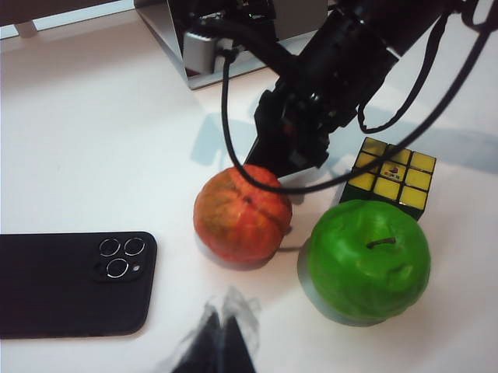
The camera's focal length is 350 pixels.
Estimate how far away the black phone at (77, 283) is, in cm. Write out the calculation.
Actual size: about 8.1 cm
Opposite edges: (77, 233), (79, 336)
Size in the image = sqrt((79 - 77)^2 + (336 - 233)^2) = 103 px
Depth = focal length * actual size / size in the image = 350 * 8.1 / 103 = 27.5 cm
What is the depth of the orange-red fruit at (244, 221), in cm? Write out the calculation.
Actual size: about 6.9 cm
Opposite edges: (198, 196), (280, 241)
Size in the image = sqrt((280 - 198)^2 + (241 - 196)^2) = 94 px
Depth = focal length * actual size / size in the image = 350 * 6.9 / 94 = 25.7 cm
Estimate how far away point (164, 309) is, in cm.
26.3
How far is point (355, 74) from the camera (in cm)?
23.3
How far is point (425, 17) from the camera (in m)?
0.21
